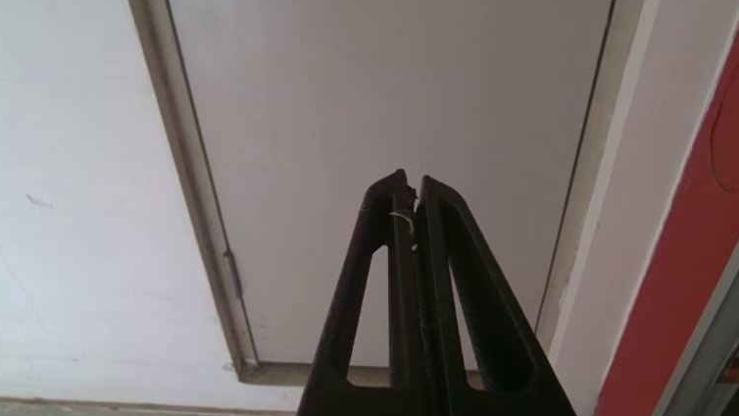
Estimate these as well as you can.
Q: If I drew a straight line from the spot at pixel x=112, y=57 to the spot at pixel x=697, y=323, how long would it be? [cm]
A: 72.1 cm.
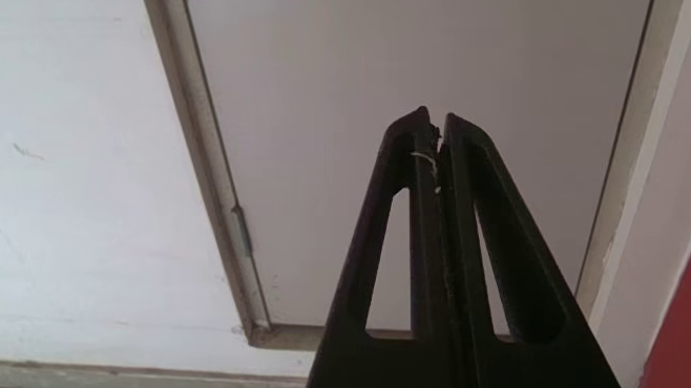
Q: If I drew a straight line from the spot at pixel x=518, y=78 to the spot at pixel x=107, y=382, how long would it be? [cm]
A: 90.4 cm.
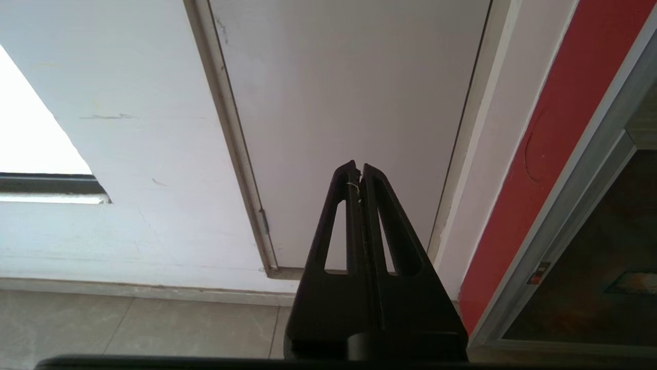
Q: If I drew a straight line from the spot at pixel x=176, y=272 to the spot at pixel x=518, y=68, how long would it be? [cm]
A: 112.0 cm.
